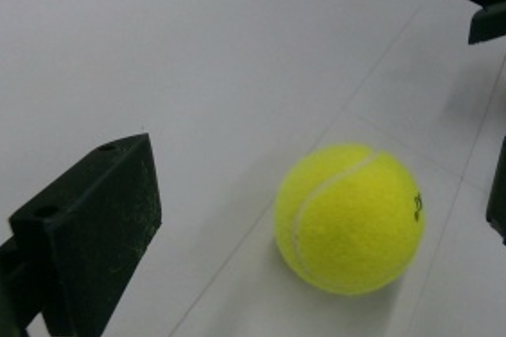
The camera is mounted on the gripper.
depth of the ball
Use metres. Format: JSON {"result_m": 0.144}
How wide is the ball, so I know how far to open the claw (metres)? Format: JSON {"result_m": 0.061}
